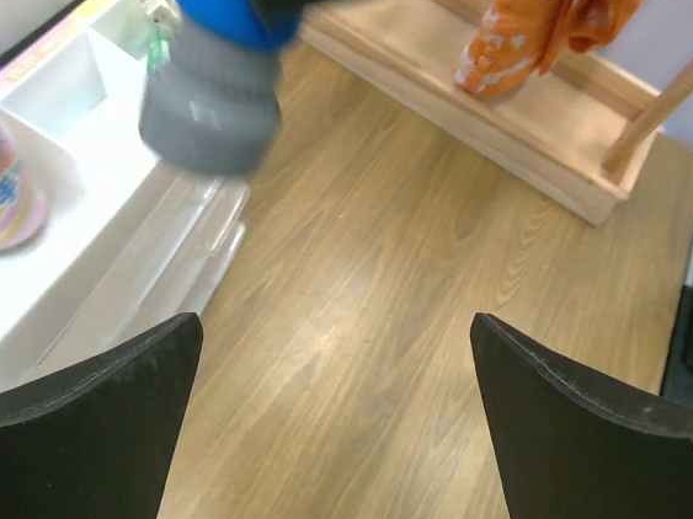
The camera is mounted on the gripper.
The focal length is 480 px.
I'd like the distance from the camera to the counter near x=401, y=283. I need it in inches. Number only.
Answer: 19.4
In the actual world, the blue-and-grey marker near x=211, y=92 is how far from the surface at x=446, y=145? I need it in inches. Number only.
Answer: 20.8
distance from camera to the blue-and-grey marker near x=211, y=92? I need it in inches. Number only.
Answer: 4.0
Camera-to-surface at x=537, y=207 range? I need it in inches. Number only.
Answer: 22.7
